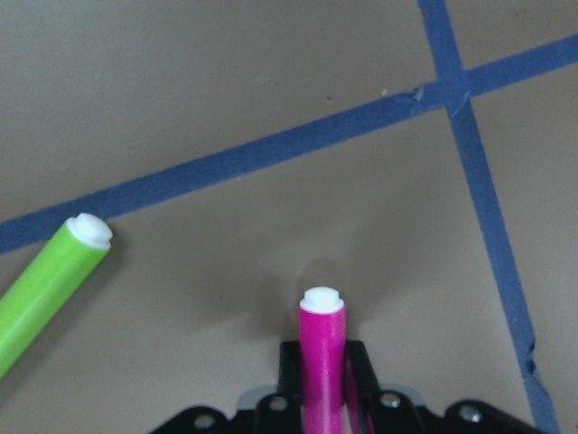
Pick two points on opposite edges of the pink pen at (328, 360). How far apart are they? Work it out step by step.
True size ≈ 1.5 cm
Edge pixels: (301, 360), (344, 360)
Size in pixels = 344 − 301 = 43 px
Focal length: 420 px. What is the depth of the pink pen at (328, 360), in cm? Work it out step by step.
Distance = focal length × true size / size in pixels = 420 × 1.5 / 43 = 14.7 cm
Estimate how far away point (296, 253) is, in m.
0.151
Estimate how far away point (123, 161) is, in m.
0.141
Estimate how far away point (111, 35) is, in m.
0.138
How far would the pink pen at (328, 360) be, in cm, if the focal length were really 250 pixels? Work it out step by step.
Distance = focal length × true size / size in pixels = 250 × 1.5 / 43 = 8.7 cm
